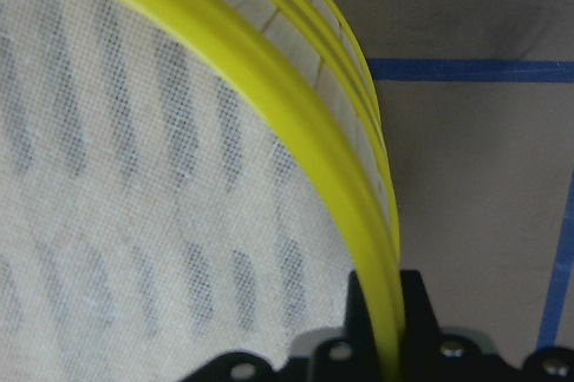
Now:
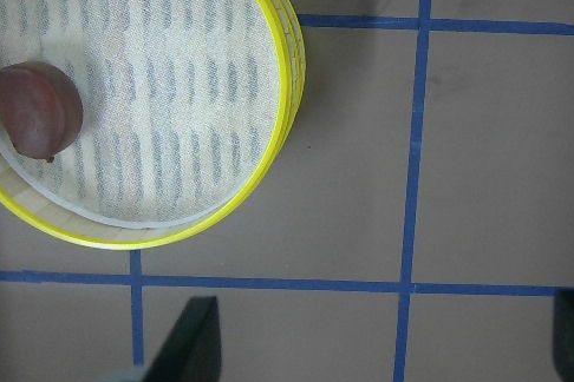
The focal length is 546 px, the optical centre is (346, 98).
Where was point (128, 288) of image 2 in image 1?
out of view
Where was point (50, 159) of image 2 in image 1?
out of view
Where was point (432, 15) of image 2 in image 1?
out of view
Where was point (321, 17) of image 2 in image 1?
[412, 63]
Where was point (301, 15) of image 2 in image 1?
[375, 61]
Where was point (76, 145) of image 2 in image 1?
out of view
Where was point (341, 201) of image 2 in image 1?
hidden
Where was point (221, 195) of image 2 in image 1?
out of view
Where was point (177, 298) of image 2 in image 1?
out of view
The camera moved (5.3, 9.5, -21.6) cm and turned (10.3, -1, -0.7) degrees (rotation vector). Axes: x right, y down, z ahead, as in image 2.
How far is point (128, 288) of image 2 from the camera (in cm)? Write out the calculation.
In image 1: out of view, so can't triangulate
Depth ≈ 49.2 cm
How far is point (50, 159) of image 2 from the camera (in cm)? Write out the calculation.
In image 1: out of view, so can't triangulate
Depth ≈ 35.5 cm
